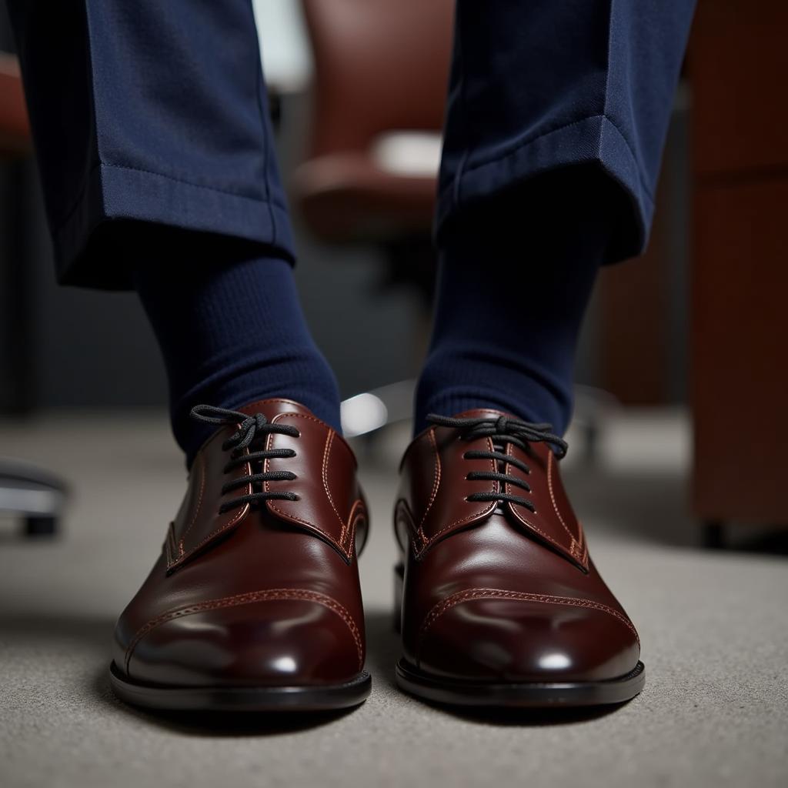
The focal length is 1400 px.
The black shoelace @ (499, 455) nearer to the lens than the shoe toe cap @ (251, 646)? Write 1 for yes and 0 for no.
0
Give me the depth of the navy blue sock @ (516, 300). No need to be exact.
Approx. 72 cm
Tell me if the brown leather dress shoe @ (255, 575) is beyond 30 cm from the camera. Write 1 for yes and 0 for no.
1
